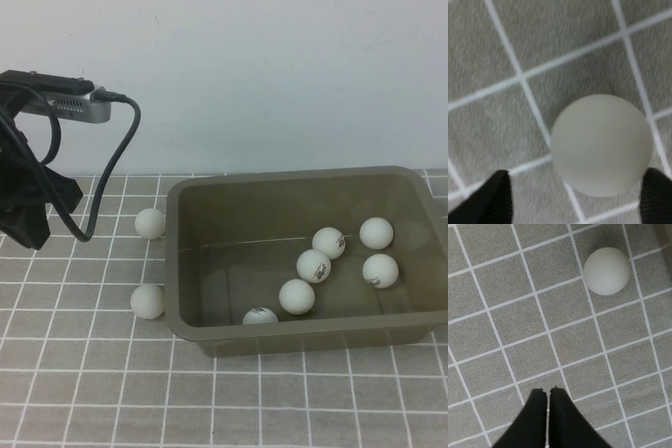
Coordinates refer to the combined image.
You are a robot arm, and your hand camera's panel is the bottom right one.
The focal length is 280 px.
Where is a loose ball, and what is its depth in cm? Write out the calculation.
Pixel: (607, 270)
Opposite edges: (589, 288), (624, 254)
Span in pixels = sqrt((624 - 589)^2 + (288 - 254)^2) = 49 px
True span ≈ 4.0 cm
Distance from the camera = focal length * true span / span in pixels = 280 * 4.0 / 49 = 22.9 cm
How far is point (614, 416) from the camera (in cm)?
29.7
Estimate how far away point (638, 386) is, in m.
0.292
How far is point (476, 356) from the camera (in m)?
0.273
